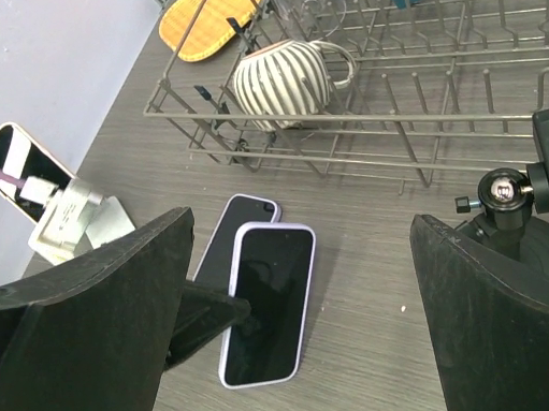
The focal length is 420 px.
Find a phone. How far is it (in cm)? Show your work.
Pixel: (274, 254)
Endpoints: (257, 385), (277, 223)
Size in the image = √((277 - 257)² + (385 - 223)²) = 163 px
Physical size ≈ 15.0 cm
Distance from the camera = focal length · physical size / size in the image = 420 · 15.0 / 163 = 38.7 cm
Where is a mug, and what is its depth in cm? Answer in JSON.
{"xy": [269, 77], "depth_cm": 40.3}
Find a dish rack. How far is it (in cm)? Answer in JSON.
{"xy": [532, 21], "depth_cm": 46.2}
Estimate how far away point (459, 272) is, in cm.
10.4
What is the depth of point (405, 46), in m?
0.515
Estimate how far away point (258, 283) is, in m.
0.393
